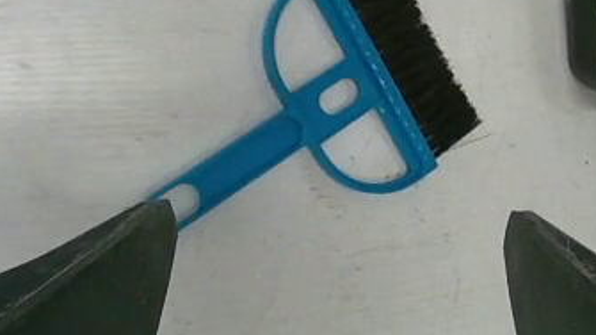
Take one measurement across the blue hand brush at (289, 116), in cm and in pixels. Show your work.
Actual span ~ 12.6 cm
Edge pixels: (193, 168), (433, 39)
Span in the image = sqrt((433 - 193)**2 + (168 - 39)**2) = 272 px
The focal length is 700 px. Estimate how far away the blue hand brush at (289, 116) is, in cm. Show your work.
Depth = focal length * actual span / span in the image = 700 * 12.6 / 272 = 32.4 cm
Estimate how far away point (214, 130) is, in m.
0.293
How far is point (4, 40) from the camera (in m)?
0.258
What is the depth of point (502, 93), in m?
0.355
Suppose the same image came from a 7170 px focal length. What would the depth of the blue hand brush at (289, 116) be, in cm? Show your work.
Depth = focal length * actual span / span in the image = 7170 * 12.6 / 272 = 332.1 cm
